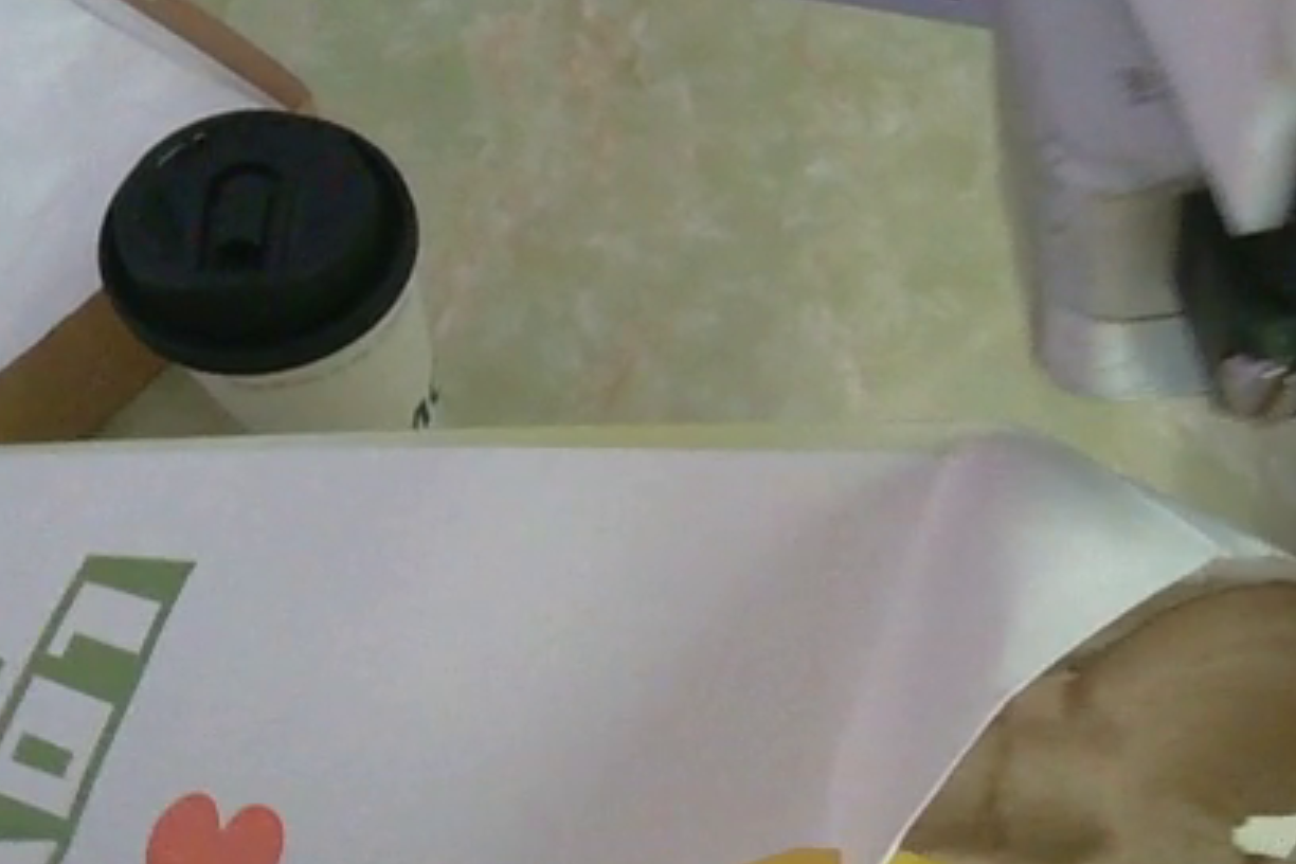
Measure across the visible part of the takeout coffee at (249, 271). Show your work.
Actual size ≈ 8.6 cm
Endpoints: (103, 276), (417, 267)
Size in the image = √((417 − 103)² + (276 − 267)²) = 314 px
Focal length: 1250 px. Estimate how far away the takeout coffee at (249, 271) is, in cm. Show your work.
Depth = focal length × actual size / size in the image = 1250 × 8.6 / 314 = 34.2 cm
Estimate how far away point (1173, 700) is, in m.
0.149
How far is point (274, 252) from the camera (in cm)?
34.5
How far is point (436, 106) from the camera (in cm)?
53.7
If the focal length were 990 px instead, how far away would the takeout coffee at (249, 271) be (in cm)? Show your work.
Depth = focal length × actual size / size in the image = 990 × 8.6 / 314 = 27.1 cm
